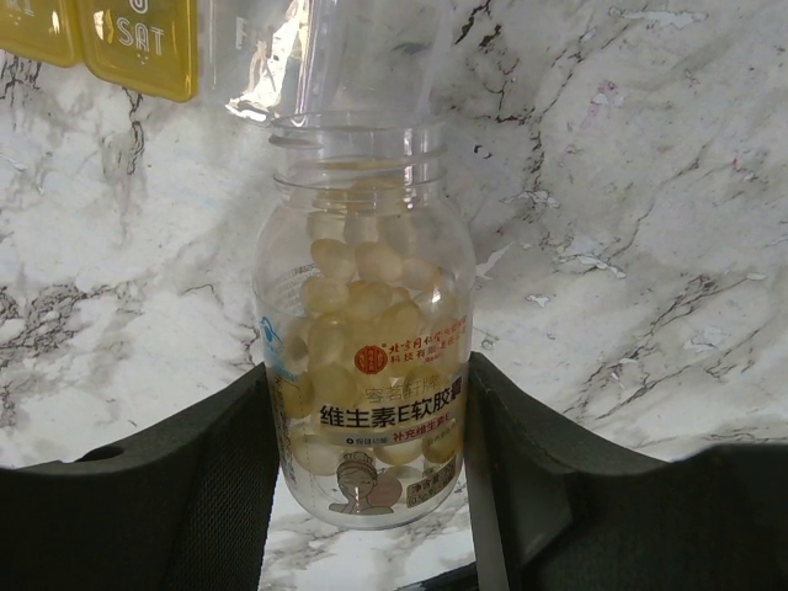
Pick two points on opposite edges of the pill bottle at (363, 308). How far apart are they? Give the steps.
Actual span ≈ 11.6 cm
Endpoints: (363, 111), (363, 528)
Span in the image = 528 - 111 = 417 px
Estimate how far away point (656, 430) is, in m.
0.223
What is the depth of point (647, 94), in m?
0.132
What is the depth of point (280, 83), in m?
0.140
